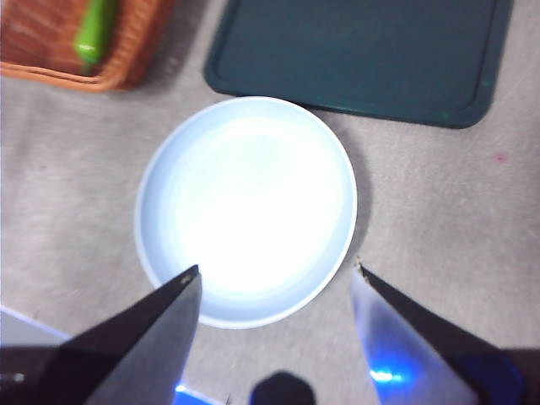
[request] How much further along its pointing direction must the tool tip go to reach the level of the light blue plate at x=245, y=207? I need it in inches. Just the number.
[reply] 8.5
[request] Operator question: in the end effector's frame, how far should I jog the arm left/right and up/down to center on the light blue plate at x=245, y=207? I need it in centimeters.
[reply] 2.9 left, 5.8 down
